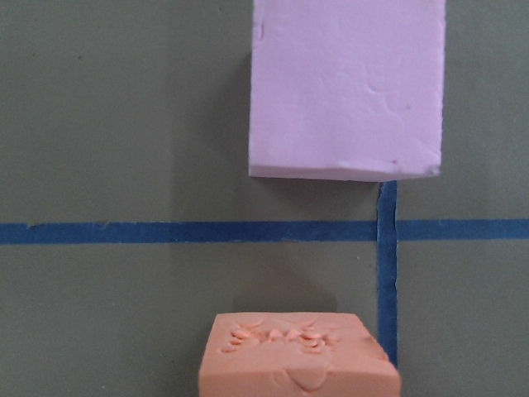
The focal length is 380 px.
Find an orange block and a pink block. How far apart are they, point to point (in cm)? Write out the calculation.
Orange block: pixel (296, 357), depth: about 12.1 cm
Pink block: pixel (346, 86), depth: about 12.1 cm
Offset across the image: about 8.7 cm
Depth offset = 12.1 - 12.1 = 0.0 cm
Straight-line distance = sqrt(offset across the image^2 + depth offset^2) = sqrt(8.7^2 + 0.0^2) = 8.7 cm
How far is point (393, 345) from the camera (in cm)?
18.2
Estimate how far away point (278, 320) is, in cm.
15.1
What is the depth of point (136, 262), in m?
0.176
